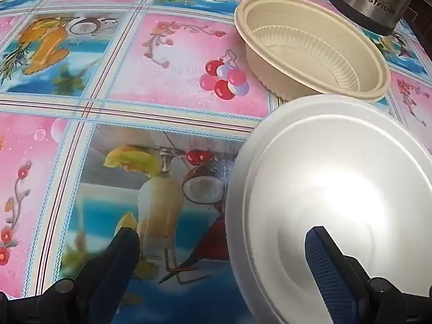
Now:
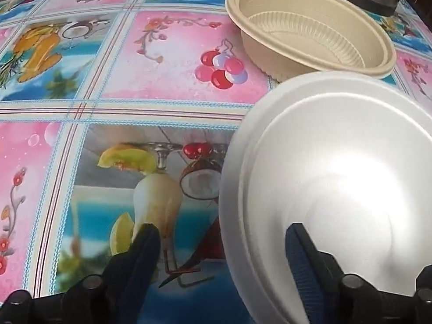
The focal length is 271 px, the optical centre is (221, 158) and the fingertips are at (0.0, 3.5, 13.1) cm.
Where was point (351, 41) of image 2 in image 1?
[349, 60]
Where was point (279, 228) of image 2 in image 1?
[272, 234]
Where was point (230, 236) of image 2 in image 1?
[234, 240]
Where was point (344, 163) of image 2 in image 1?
[333, 179]
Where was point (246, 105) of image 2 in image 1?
[246, 117]
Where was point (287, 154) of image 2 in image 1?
[284, 168]
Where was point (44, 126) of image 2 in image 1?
[51, 122]
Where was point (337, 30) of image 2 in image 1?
[336, 48]
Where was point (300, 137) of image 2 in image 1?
[296, 153]
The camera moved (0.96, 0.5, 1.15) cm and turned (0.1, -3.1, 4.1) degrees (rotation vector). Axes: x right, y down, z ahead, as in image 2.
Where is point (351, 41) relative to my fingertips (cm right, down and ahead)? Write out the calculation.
In image 1: (349, 60)
Lens distortion: too large to triangulate
Depth ≈ 22.1 cm
Right of the camera ≈ 12.5 cm
Down from the camera ≈ -11.2 cm
From the fingertips = (right, down, depth) - fingertips = (12.5, -11.2, 22.1) - (0.0, 3.5, 13.1) = (12.5, -14.7, 9.0) cm
Between the fingers? no
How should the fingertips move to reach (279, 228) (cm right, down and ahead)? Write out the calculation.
In image 1: (272, 234)
Lens distortion: small
Without the rotation = (272, 234) rotated by (-0.1, 3.1, -4.1) degrees = (293, 231)
Shift in x = 293 - 279 = 14 px
Pixels from centre = 293 - 221 = 72 px
Depth = (focal length · move right - pixels from centre · move ahead) / shift = (271 · 0.96 - 72 · 1.15) / 14 = (260.16 - 82.8) / 14 = 177.36 / 14 = 12.7 cm
Right of the camera ≈ 2.8 cm
Down from the camera ≈ 3.4 cm
From the fingertips = (right, down, depth) - fingertips = (2.8, 3.4, 12.7) - (0.0, 3.5, 13.1) = (2.8, -0.1, -0.4) cm
Between the fingers? maybe
